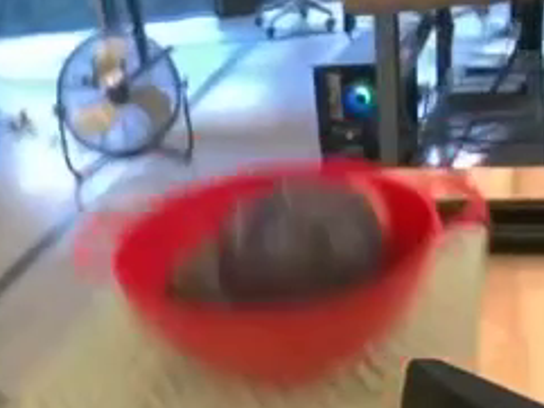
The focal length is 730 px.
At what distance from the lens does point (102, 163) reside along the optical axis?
3.43 metres

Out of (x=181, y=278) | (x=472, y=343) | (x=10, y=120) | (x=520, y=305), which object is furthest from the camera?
(x=10, y=120)

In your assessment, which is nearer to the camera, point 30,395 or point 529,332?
point 30,395

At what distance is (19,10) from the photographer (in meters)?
4.95

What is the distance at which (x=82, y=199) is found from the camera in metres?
3.08

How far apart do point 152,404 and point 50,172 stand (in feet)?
10.65

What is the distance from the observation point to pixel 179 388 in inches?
14.18

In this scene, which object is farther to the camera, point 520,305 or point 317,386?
point 520,305

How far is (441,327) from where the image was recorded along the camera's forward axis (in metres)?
0.39

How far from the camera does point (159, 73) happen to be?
3484 mm

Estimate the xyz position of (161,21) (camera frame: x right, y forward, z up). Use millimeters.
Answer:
(-692, 4548, 1122)

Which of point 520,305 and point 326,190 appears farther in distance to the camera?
point 520,305

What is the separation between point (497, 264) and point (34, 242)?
237.9cm

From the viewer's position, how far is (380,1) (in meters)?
1.90

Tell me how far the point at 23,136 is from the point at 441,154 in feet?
7.73

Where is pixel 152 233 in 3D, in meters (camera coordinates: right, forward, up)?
(-0.061, 0.369, -0.015)

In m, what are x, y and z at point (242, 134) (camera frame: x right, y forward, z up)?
(-0.150, 3.483, 0.323)

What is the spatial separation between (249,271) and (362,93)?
7.407ft

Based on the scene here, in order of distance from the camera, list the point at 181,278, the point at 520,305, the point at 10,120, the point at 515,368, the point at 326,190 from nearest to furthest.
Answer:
the point at 326,190 → the point at 181,278 → the point at 515,368 → the point at 520,305 → the point at 10,120

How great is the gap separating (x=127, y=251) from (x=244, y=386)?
8.6cm

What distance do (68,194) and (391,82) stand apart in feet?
5.36

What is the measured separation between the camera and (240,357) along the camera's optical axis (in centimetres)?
30.2

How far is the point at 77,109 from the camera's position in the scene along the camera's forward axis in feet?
11.32
